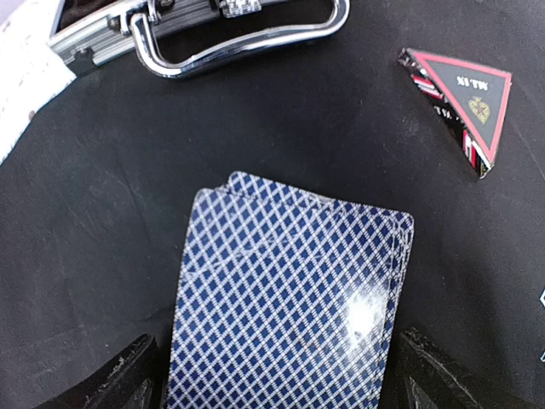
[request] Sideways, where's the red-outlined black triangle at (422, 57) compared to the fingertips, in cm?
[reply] 6.8 cm to the right.
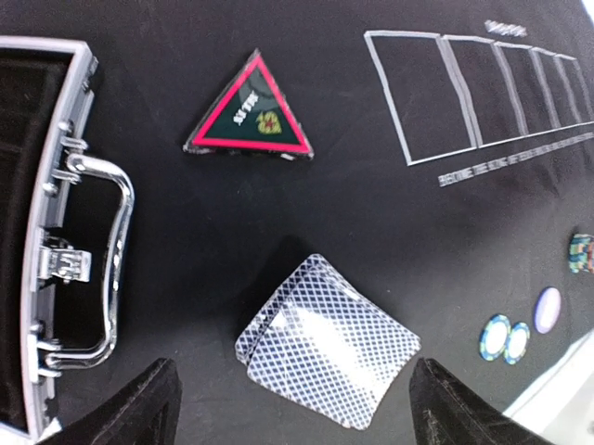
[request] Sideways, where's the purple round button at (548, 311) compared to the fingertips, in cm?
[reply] 25.5 cm to the right.
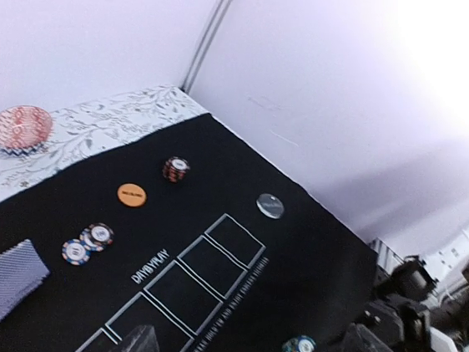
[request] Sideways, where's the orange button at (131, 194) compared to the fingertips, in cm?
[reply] 20.2 cm to the left.
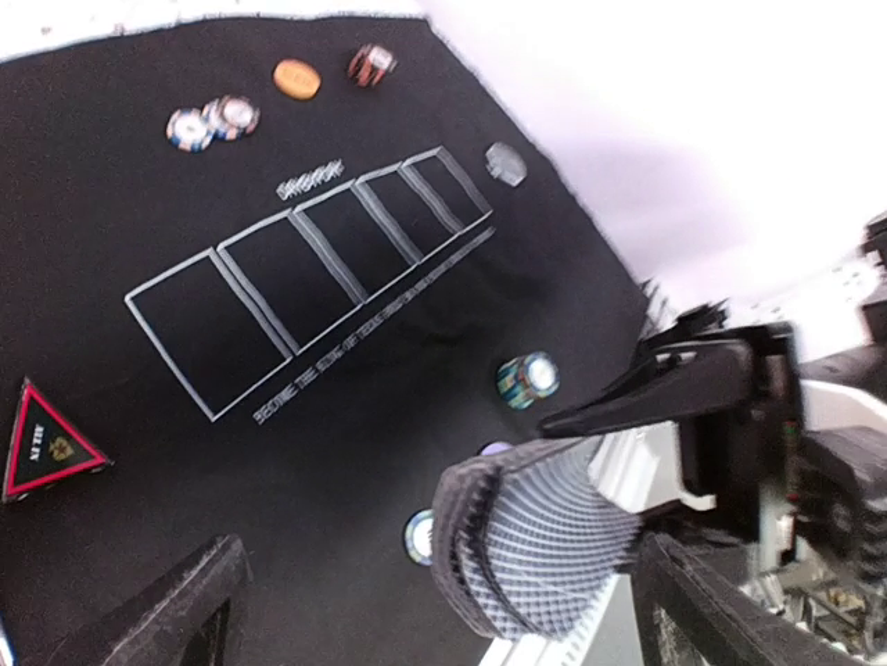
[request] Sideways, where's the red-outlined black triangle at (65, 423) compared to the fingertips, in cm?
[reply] 19.7 cm to the left.
